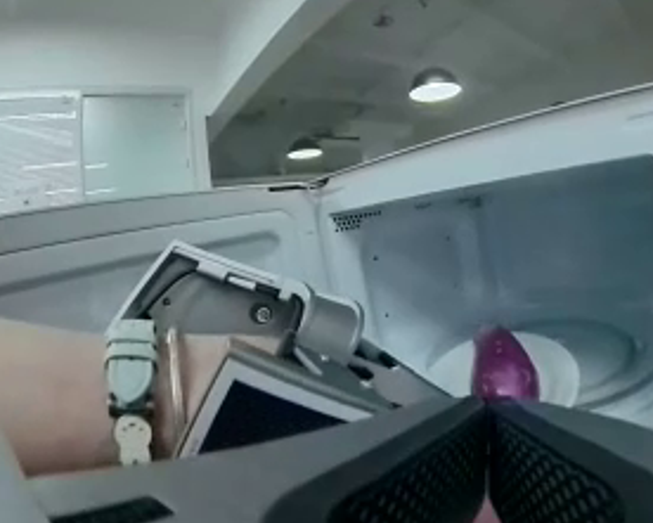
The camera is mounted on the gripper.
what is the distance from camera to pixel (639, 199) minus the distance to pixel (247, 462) Roughly 0.7 ft
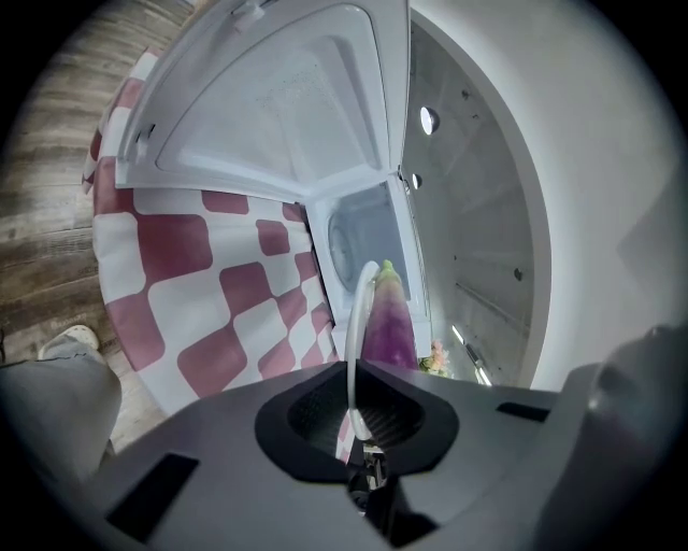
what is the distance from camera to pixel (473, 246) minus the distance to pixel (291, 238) Roughly 10.0 ft
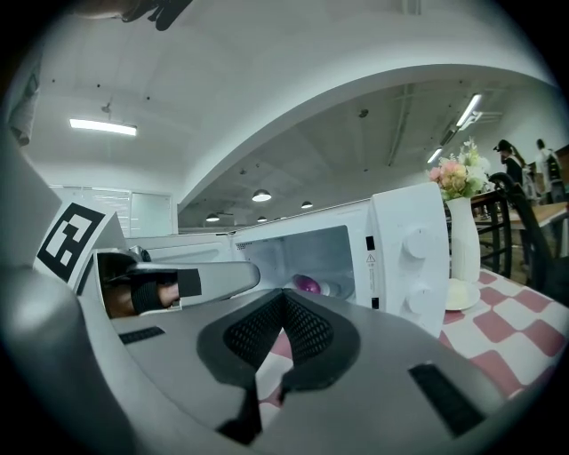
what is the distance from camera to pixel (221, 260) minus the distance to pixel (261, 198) Roughly -10.4 ft
